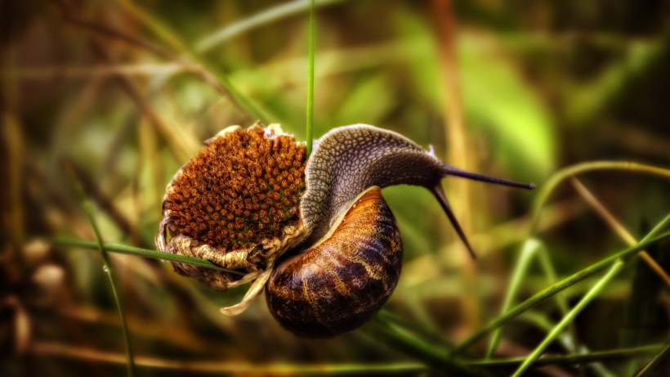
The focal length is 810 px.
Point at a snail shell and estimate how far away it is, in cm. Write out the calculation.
Location: (341, 273)
Edge pixels: (287, 329), (393, 217)
Size in the image = sqrt((393 - 287)**2 + (329 - 217)**2) = 154 px
Physical size ~ 2.9 cm
Depth = focal length * physical size / size in the image = 810 * 2.9 / 154 = 15.3 cm
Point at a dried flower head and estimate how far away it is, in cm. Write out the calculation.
Location: (234, 202)
Edge pixels: (184, 274), (285, 135)
Size in the image = sqrt((285 - 184)**2 + (274 - 135)**2) = 172 px
Physical size ~ 3.3 cm
Depth = focal length * physical size / size in the image = 810 * 3.3 / 172 = 15.5 cm
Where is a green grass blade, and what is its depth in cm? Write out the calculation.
Location: (143, 253)
Edge pixels: (51, 240), (243, 273)
Size in the image = sqrt((243 - 51)**2 + (273 - 240)**2) = 195 px
Physical size ~ 3.5 cm
Depth = focal length * physical size / size in the image = 810 * 3.5 / 195 = 14.5 cm
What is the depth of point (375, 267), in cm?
15.3
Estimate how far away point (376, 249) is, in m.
0.154
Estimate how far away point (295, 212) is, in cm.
15.7
